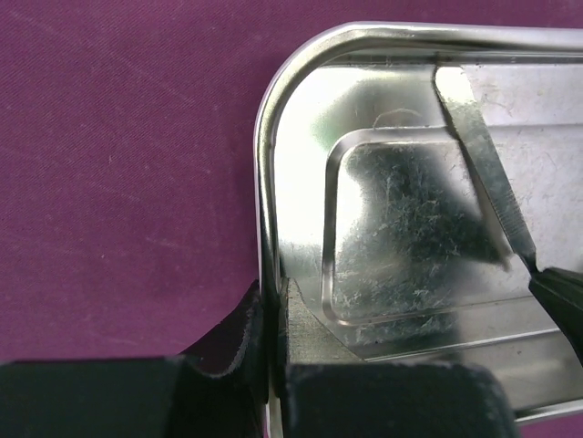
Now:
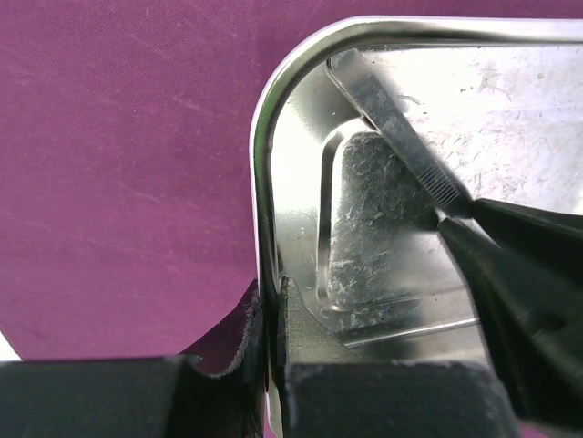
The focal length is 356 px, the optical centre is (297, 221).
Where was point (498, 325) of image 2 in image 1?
moved
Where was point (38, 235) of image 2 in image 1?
out of view
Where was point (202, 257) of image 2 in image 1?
hidden
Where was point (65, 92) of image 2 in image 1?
[19, 250]
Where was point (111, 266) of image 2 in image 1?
hidden
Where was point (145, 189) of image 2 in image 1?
[121, 334]
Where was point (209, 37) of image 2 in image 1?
[181, 177]
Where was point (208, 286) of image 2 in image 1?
hidden
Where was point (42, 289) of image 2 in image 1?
out of view
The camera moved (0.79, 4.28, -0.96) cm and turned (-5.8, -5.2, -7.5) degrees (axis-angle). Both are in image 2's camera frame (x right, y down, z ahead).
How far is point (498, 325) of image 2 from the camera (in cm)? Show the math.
In image 1: it moved, so can't triangulate
Depth by eye ≈ 10.8 cm
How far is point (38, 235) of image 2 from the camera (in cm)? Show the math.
In image 1: out of view, so can't triangulate
Depth by eye ≈ 20.3 cm
